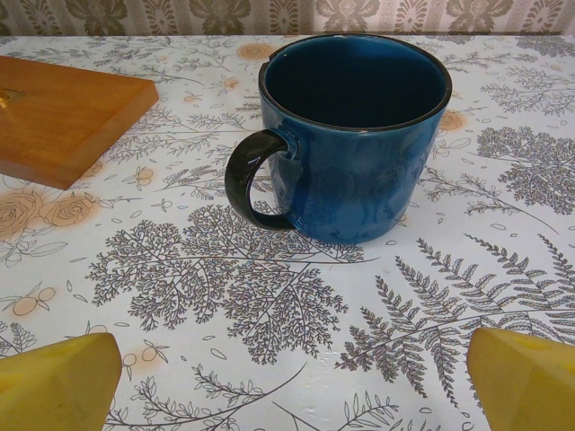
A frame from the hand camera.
Question: What depth would a depth sensor at the camera report for the blue mug?
Answer: 0.205 meters

Question: Does the blue mug have a width larger than 0.05 meters? True or false?
Answer: true

Question: The blue mug — real length?
Answer: 0.113 meters

